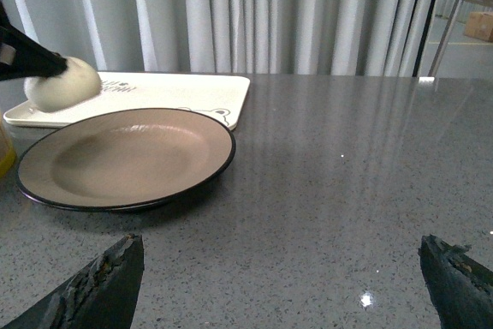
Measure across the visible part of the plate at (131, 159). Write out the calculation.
Real span ≈ 21.3 cm
Edge pixels: (17, 174), (235, 147)
Span in the image = √((235 − 17)² + (174 − 147)²) = 220 px
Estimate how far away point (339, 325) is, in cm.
23.8
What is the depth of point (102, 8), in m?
0.747
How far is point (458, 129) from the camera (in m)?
0.527
